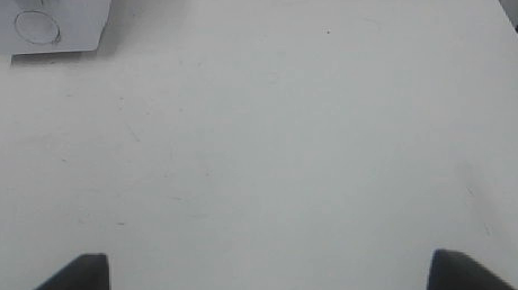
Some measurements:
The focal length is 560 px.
Question: What's the round button at x=36, y=27's width?
Answer: approx. 1.4 in

